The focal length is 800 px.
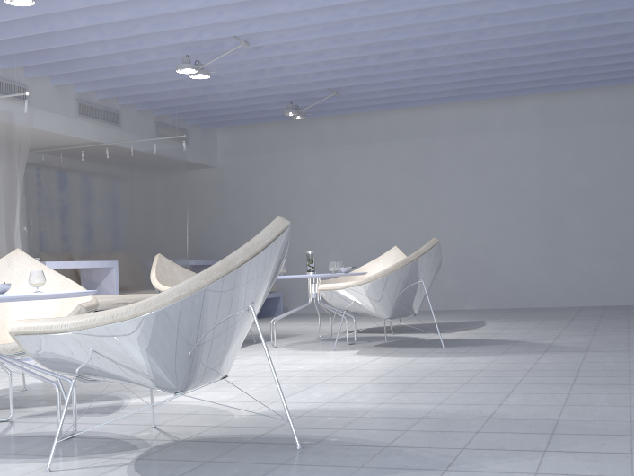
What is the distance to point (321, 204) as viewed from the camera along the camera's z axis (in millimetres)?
10343

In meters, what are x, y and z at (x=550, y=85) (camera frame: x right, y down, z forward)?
(2.64, -1.72, 8.86)

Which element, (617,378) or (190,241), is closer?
(617,378)

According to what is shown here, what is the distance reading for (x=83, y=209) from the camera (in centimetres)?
857

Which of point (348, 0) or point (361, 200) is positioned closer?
point (348, 0)

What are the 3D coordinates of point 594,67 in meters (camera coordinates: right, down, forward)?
(2.84, -1.74, 8.02)

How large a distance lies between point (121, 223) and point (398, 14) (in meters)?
3.77

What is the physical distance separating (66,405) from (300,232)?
795 cm

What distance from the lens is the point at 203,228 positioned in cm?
1097

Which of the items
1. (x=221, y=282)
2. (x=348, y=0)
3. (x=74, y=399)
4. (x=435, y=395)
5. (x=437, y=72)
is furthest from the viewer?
(x=437, y=72)

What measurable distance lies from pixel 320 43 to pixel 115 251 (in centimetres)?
319

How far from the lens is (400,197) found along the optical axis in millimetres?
9947

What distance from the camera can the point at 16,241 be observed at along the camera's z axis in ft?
19.9

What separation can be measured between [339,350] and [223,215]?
560 cm

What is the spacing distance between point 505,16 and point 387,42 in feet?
3.73

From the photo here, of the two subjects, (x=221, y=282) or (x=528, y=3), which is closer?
(x=221, y=282)

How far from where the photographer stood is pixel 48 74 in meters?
7.50

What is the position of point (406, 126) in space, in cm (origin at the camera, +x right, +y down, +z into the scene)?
(112, -140, 994)

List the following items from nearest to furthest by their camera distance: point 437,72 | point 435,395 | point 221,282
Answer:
point 221,282
point 435,395
point 437,72

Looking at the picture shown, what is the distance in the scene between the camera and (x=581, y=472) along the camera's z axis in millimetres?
2090

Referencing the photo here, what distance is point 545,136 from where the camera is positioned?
9.30 metres

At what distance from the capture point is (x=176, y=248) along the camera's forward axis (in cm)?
814

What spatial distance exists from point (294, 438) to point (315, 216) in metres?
7.68
